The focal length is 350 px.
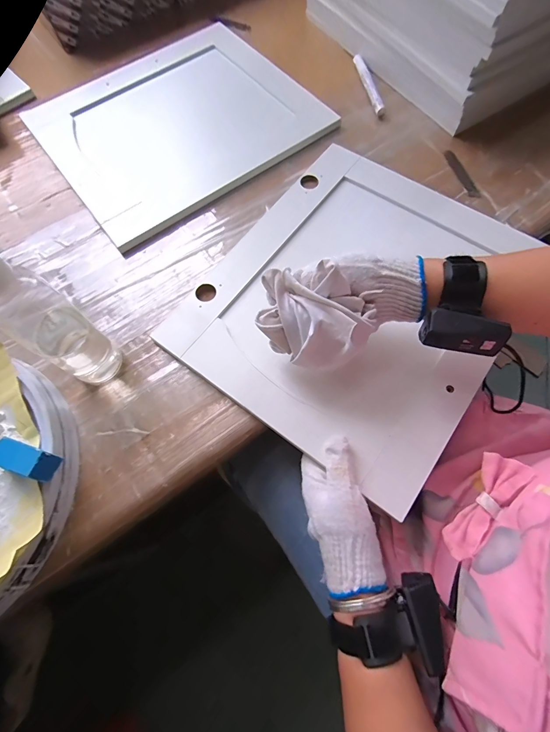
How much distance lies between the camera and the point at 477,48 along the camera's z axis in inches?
16.86

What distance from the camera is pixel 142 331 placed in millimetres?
431

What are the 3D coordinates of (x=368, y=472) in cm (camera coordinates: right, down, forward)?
(9.4, 10.8, 35.1)

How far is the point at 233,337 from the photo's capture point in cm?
41.0

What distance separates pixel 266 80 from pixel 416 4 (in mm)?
231

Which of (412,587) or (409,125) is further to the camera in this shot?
(409,125)

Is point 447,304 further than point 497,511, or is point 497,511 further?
point 447,304

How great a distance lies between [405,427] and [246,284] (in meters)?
0.250

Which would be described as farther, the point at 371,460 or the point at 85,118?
the point at 85,118

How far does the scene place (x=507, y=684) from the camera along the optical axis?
183mm

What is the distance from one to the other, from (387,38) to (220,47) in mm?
282

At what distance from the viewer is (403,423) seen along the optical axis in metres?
0.366

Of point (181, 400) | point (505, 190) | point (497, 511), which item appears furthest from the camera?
point (505, 190)

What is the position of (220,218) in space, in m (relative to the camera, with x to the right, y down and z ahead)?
(-0.076, -0.207, 0.485)

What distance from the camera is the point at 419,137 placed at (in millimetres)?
537

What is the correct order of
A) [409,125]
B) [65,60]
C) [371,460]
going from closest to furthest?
1. [371,460]
2. [409,125]
3. [65,60]

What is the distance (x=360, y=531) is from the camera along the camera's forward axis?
1.006ft

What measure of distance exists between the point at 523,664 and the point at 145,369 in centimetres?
39.6

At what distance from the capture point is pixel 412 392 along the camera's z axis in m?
0.377

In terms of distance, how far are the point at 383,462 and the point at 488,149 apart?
493 mm

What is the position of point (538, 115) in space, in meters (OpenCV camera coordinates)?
(0.400, -0.381, 0.526)

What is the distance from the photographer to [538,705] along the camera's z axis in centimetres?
16.8

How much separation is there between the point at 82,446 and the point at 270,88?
0.613m
